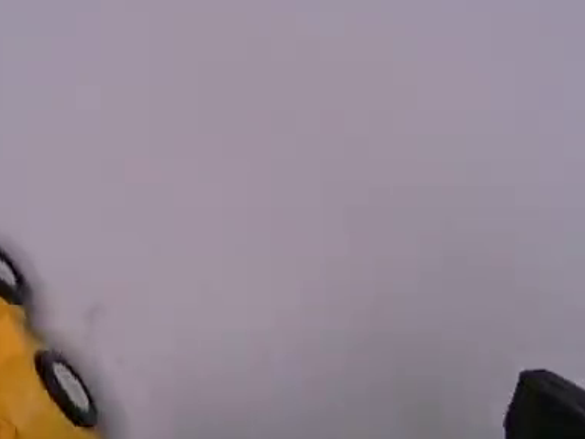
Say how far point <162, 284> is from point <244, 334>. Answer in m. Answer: About 0.033 m
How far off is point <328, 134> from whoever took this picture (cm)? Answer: About 21.0 cm
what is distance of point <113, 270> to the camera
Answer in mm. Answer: About 202 mm
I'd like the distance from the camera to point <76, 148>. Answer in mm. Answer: About 215 mm
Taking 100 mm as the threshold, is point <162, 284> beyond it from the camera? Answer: Yes
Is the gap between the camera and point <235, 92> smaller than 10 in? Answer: Yes
